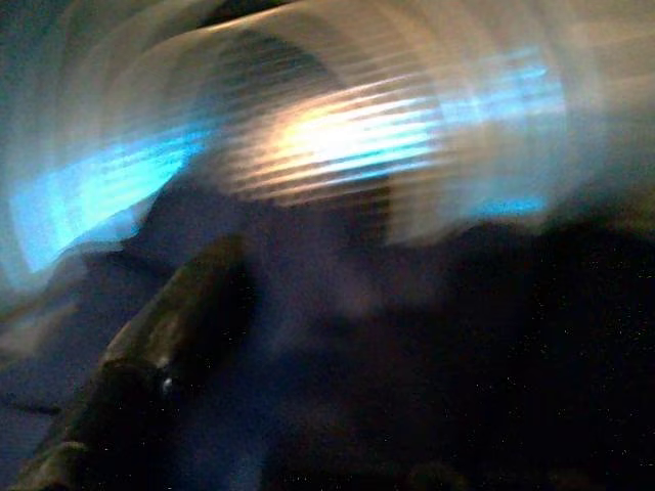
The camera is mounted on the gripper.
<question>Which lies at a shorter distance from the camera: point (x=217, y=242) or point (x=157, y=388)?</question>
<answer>Point (x=157, y=388).</answer>
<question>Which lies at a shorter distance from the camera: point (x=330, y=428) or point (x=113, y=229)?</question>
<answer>Point (x=330, y=428).</answer>
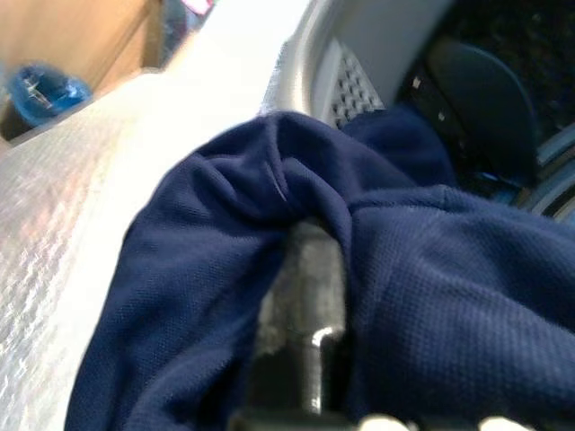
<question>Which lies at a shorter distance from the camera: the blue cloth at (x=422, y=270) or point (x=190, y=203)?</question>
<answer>The blue cloth at (x=422, y=270).</answer>
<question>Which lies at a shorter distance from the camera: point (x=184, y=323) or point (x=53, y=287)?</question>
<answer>Point (x=184, y=323).</answer>
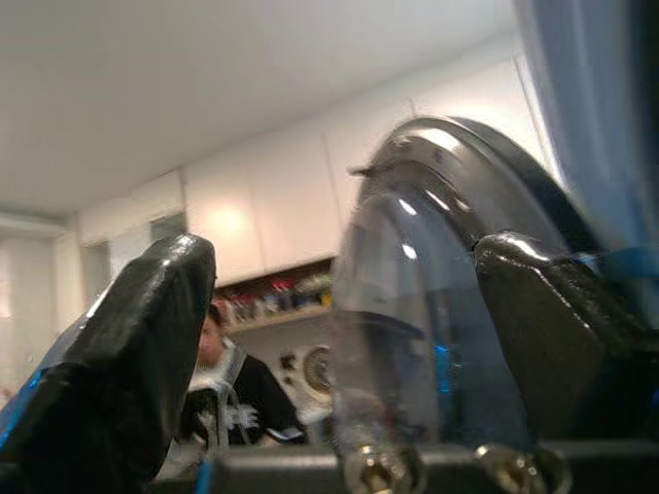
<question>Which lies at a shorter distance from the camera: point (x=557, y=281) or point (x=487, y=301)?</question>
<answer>Point (x=557, y=281).</answer>
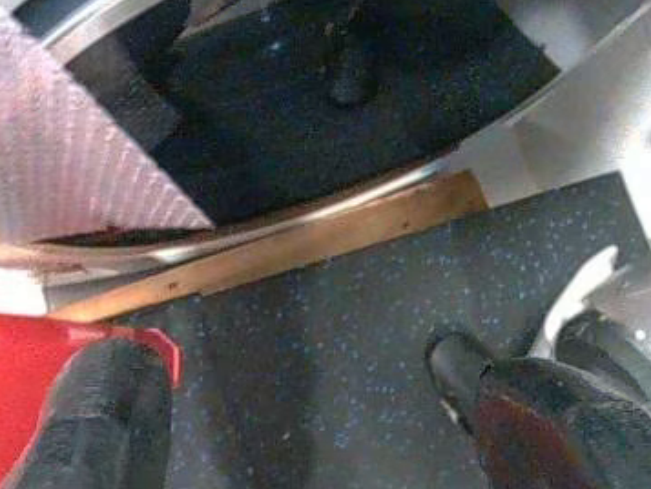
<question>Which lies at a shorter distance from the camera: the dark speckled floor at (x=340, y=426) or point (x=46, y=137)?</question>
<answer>Point (x=46, y=137).</answer>
